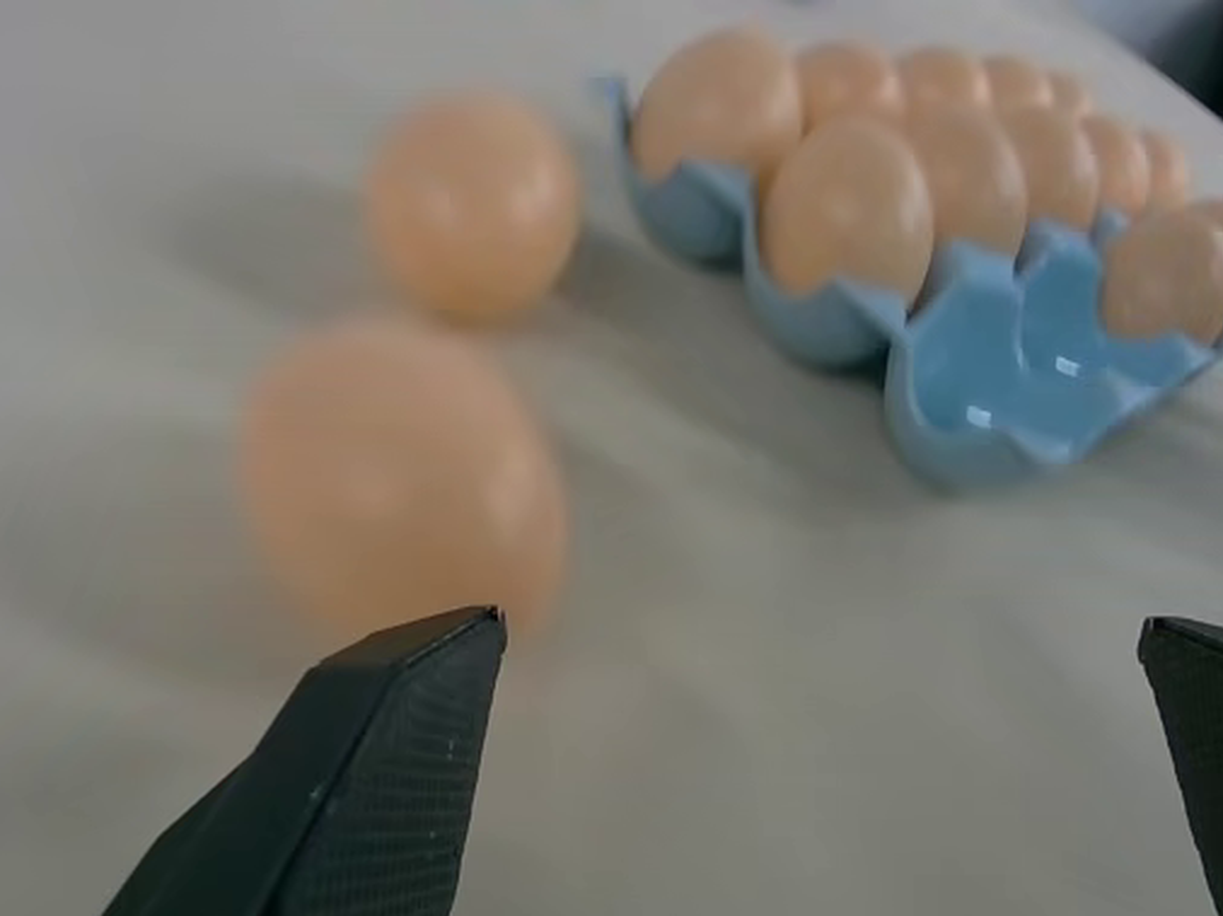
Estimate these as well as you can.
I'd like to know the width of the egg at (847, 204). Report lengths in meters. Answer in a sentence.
Measured across, the egg at (847, 204) comes to 0.038 m.
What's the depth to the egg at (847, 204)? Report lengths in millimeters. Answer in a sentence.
From the lens, the egg at (847, 204) is about 207 mm away.
